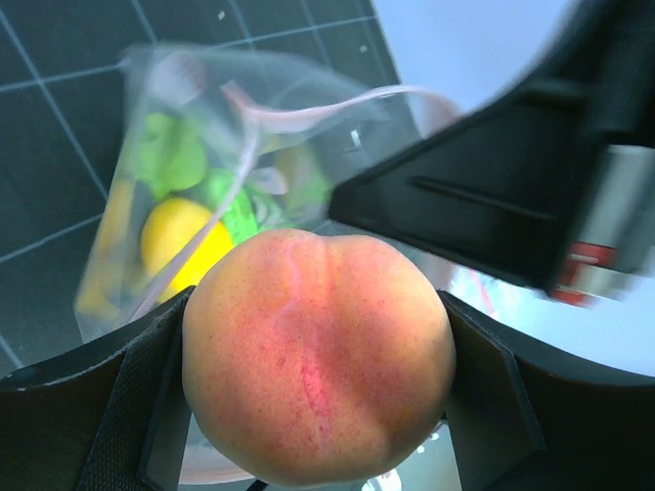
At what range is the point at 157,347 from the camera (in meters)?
0.10

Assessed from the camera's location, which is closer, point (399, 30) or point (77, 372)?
point (77, 372)

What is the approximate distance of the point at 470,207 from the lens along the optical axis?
0.14 meters

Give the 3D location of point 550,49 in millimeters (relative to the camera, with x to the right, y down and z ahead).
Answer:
(67, -60, 120)

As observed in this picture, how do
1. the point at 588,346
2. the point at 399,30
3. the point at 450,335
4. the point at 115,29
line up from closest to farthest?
the point at 450,335
the point at 115,29
the point at 399,30
the point at 588,346

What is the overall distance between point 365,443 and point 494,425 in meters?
0.03

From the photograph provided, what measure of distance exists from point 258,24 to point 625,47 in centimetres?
41.5

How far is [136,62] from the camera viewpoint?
13.80 inches

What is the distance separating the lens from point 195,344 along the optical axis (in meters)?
0.10

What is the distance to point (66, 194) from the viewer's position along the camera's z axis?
308 millimetres

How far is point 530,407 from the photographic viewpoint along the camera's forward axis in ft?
0.25

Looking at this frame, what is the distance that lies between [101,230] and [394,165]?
270mm

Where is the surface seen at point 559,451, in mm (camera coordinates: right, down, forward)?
(40, 35, 68)

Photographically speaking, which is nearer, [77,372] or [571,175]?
[77,372]

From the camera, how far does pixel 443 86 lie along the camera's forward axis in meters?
0.63

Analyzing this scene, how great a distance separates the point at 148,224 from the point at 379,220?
23.6 cm

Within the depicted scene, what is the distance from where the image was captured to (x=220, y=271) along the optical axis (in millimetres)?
104
